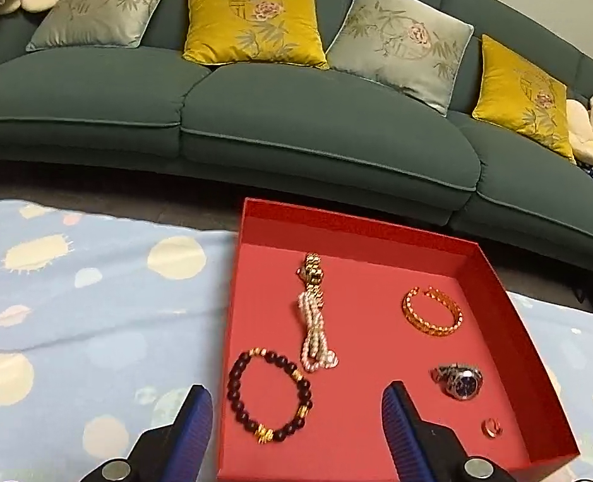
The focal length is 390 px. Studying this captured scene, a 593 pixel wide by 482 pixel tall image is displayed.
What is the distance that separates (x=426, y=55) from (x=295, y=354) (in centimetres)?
111.5

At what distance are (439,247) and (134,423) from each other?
313mm

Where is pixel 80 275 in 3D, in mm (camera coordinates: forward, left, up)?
(285, 177, -23)

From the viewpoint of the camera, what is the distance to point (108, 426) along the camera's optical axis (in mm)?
196

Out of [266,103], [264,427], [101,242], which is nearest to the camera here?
[264,427]

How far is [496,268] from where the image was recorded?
3.893 feet

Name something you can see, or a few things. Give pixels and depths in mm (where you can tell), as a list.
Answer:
- gold clasp (314, 315): 289 mm
- dark bead bracelet (272, 396)
- orange-gold bangle (432, 310)
- red tray (530, 353): 264 mm
- wristwatch (460, 379): 265 mm
- green sofa (202, 112): 793 mm

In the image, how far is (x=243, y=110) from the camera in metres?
0.802

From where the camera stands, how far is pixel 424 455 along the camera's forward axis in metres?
0.076

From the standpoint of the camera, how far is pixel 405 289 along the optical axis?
36.3 cm

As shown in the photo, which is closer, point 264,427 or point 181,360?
point 264,427

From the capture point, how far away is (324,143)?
0.815 metres

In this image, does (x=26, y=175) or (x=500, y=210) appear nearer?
(x=500, y=210)

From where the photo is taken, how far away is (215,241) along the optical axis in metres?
0.354

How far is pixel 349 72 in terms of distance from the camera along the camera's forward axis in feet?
3.702

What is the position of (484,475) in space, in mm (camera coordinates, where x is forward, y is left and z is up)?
(64, -40, -48)

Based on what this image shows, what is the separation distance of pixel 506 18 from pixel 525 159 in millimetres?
747

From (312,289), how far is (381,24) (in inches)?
42.21
